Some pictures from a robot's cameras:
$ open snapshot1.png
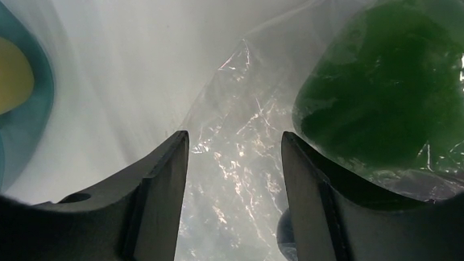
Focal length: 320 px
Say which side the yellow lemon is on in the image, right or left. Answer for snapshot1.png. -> Left
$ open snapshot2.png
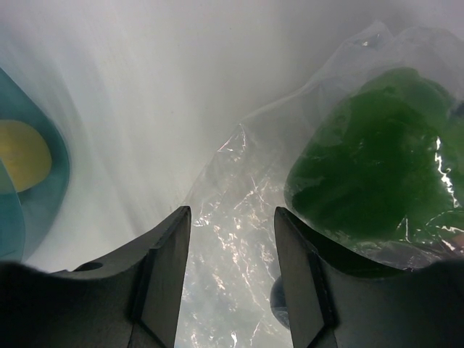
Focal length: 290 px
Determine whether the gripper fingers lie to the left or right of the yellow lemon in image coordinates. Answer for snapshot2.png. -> Right
